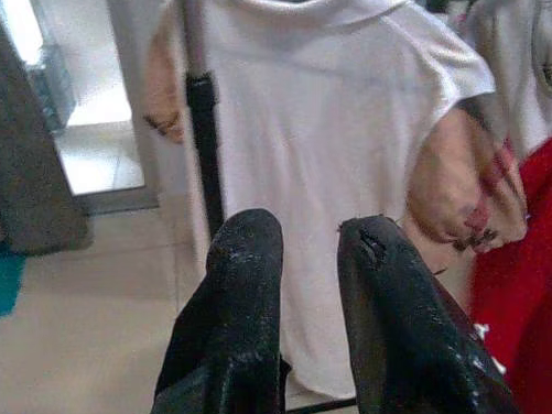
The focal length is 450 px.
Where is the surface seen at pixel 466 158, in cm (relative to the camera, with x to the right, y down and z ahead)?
(15.2, -3.9, 35.7)

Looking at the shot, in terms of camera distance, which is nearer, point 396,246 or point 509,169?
point 396,246

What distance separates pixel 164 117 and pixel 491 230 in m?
0.35

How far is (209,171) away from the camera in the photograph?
0.45 metres

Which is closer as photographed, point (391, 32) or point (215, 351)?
point (215, 351)

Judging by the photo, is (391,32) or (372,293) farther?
(391,32)

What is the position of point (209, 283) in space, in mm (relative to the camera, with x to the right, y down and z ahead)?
(-11, 13, 74)

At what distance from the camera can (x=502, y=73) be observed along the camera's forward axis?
527 millimetres

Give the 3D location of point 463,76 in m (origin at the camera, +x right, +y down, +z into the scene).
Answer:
(0.142, -0.099, 0.336)

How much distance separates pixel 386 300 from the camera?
6.8cm

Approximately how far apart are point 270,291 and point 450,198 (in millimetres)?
334

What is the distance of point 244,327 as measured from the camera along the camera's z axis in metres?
0.06

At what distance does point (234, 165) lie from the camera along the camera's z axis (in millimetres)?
487

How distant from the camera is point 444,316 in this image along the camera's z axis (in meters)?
0.06

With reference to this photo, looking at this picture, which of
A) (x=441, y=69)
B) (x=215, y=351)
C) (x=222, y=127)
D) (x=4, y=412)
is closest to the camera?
(x=215, y=351)

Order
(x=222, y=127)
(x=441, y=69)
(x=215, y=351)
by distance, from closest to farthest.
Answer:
(x=215, y=351) < (x=441, y=69) < (x=222, y=127)

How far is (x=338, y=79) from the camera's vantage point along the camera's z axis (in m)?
0.39

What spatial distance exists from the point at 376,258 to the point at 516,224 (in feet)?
1.13

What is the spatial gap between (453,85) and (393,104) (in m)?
0.05

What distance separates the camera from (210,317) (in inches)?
2.65

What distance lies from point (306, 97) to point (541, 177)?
0.21m

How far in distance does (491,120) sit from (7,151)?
43.26 inches

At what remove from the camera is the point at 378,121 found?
0.40m
